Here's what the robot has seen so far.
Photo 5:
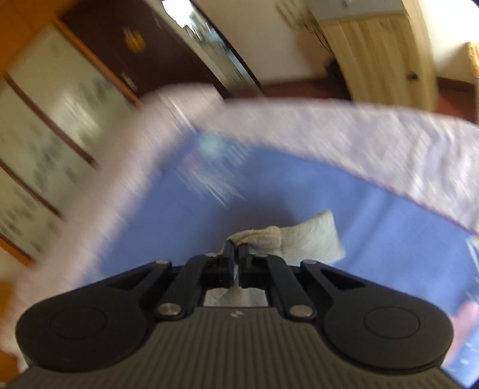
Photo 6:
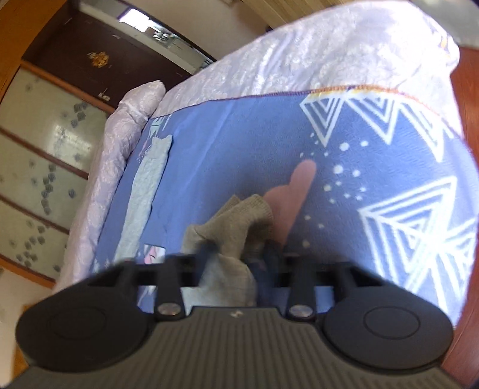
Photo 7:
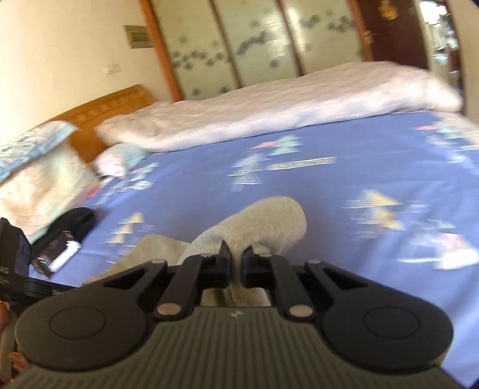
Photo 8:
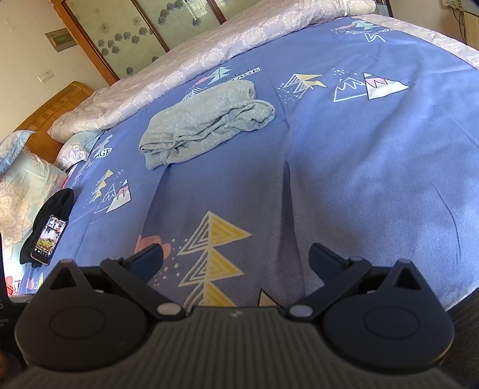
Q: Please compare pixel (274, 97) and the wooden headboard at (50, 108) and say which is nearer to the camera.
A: Pixel (274, 97).
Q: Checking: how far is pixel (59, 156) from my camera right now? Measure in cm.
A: Approximately 94 centimetres.
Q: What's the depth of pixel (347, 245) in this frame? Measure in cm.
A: Approximately 17 centimetres.
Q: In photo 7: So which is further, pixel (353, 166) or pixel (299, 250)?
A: Pixel (353, 166).
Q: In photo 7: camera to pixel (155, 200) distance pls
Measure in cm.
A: Approximately 69 centimetres.
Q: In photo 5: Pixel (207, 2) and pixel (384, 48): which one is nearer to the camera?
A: Pixel (384, 48).
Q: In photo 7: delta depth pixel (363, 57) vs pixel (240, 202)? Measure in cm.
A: Approximately 107 centimetres.
